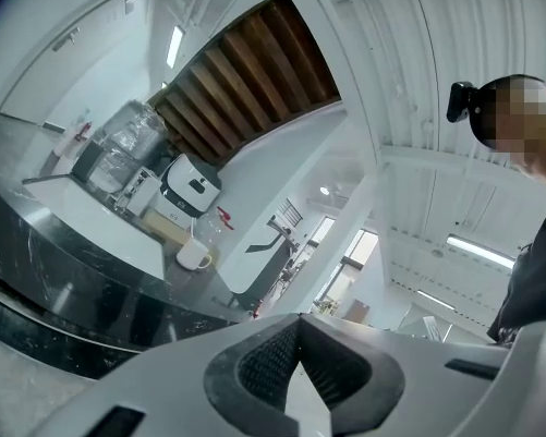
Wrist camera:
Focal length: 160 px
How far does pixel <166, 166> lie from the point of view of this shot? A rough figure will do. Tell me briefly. 2.0 meters, roughly.
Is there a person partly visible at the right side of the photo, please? Yes, part of a person can be seen at the right side.
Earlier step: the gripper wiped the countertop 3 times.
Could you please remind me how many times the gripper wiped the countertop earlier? 3 times.
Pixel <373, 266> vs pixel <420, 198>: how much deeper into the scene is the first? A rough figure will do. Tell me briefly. Just about 3.9 meters.
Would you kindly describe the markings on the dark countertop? The dark countertop has a glossy surface with pale, marble-like flecks and streaks.
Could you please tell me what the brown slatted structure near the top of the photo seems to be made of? It appears to be wood.
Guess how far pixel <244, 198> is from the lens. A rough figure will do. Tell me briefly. Approximately 1.5 meters.
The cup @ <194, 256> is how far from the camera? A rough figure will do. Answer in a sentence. The depth is 0.6 meters.
